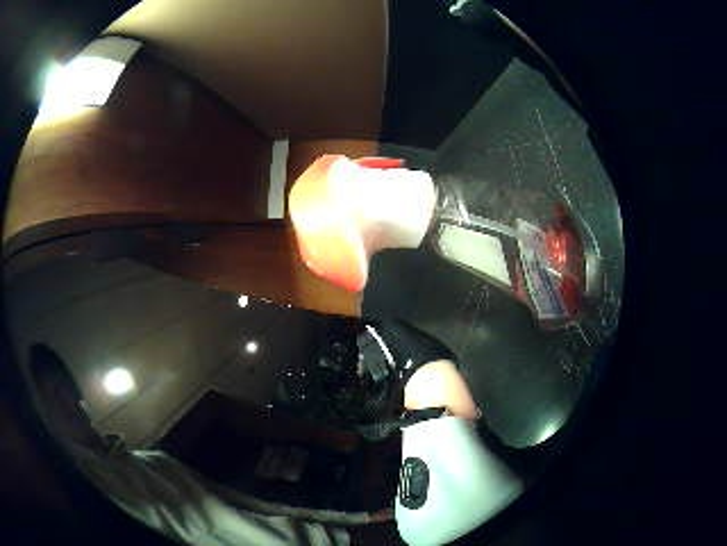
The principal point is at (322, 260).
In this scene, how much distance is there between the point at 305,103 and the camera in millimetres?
332

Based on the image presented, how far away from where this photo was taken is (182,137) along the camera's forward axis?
23.3 centimetres

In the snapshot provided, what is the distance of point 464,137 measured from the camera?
27.4 cm

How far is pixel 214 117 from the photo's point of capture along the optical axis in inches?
11.71

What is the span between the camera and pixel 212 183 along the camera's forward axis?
1.100 ft

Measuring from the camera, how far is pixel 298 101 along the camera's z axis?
1.054ft

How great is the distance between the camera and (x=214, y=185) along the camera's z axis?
13.48 inches

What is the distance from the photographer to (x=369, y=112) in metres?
0.346
